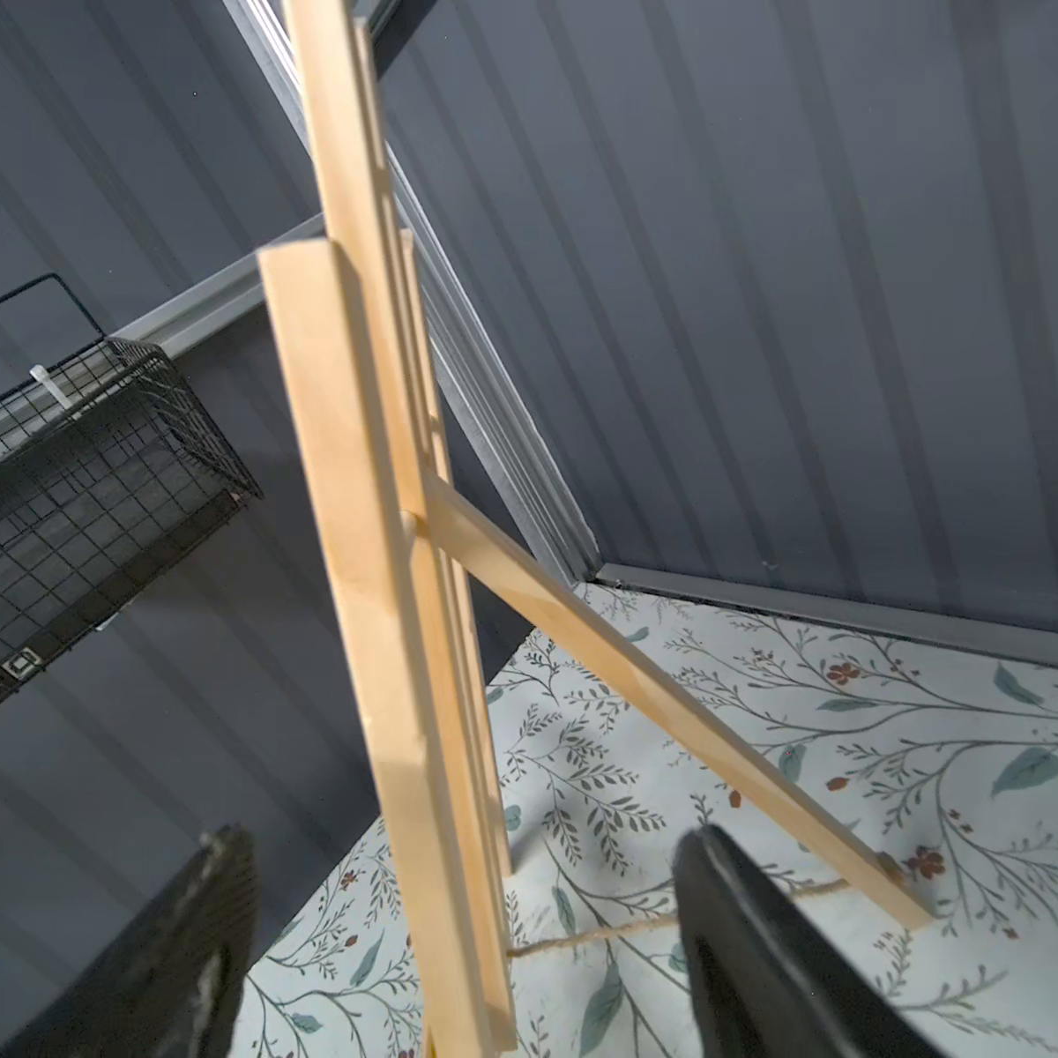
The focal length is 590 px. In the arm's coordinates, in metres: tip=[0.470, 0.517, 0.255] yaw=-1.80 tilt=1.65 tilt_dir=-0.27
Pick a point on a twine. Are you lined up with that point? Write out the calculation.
Twine: pixel (618, 930)
Spot straight below the gripper: below the picture
Offset right in the picture ≈ -0.043 m
Offset up in the picture ≈ 0.143 m
Picture right, in the arm's axes = (cos(yaw), sin(yaw)) = (cos(-1.80), sin(-1.80)) = (-0.227, -0.974)
Picture up, in the arm's axes = (-sin(yaw), cos(yaw)) = (0.974, -0.227)
Move = offset right · picture right + offset up · picture up = -0.043 · (-0.227, -0.974) + 0.143 · (0.974, -0.227) = (0.149, 0.009) m
New position = tip + move = (0.470, 0.517) + (0.149, 0.009) = (0.619, 0.526) m
Length of the move = √(0.149² + 0.009²) = 0.149 m
Lined up (within 0.02 m)? 0.149 ≥ 0.02, so no
